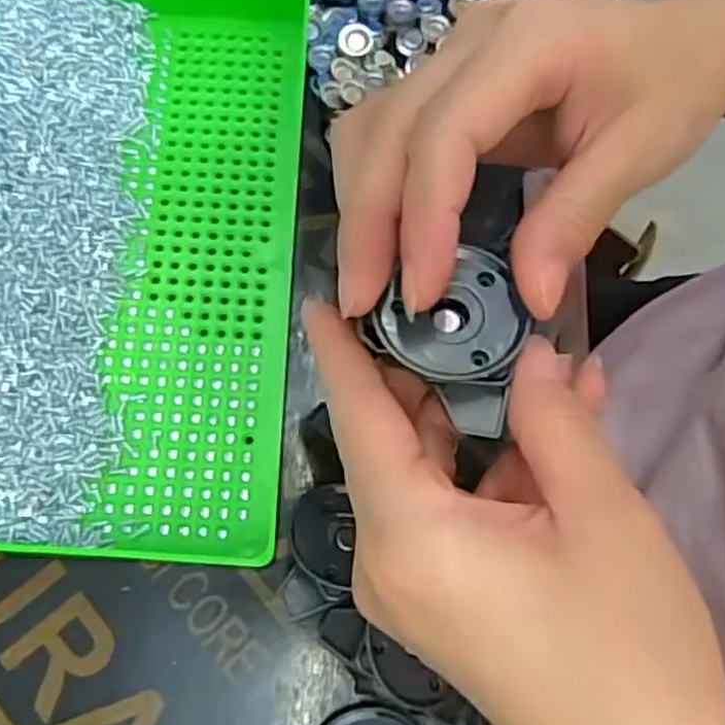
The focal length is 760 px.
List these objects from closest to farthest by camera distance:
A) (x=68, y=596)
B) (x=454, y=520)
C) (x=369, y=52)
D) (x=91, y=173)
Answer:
(x=454, y=520) → (x=68, y=596) → (x=91, y=173) → (x=369, y=52)

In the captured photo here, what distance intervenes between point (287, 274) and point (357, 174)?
101 mm

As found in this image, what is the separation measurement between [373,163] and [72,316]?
0.468ft

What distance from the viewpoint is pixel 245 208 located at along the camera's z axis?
31.3cm

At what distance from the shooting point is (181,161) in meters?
0.318

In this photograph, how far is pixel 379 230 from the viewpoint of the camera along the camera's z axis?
203mm

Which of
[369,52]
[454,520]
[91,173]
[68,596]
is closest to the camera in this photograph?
[454,520]

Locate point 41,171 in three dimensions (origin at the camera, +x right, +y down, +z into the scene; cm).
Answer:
(-12.5, -7.4, 29.0)

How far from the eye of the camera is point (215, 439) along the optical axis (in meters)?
0.283

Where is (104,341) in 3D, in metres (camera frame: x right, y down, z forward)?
(-0.101, -0.008, 0.289)

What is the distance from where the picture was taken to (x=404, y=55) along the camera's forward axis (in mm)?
355

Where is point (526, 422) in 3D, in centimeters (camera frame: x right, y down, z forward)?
(4.1, 1.6, 19.6)

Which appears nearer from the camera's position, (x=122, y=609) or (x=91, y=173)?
(x=122, y=609)

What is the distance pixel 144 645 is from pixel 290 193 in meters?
0.187

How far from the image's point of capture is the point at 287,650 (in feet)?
0.896

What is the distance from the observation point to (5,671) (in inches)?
10.37

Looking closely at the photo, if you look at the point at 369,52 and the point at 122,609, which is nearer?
the point at 122,609

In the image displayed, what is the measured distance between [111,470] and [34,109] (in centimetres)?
14.6

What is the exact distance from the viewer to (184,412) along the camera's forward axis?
0.285 m

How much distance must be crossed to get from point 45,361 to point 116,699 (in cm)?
12.5

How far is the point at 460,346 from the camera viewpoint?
20.9 cm

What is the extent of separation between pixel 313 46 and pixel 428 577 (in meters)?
0.267

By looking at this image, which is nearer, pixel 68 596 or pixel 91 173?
pixel 68 596
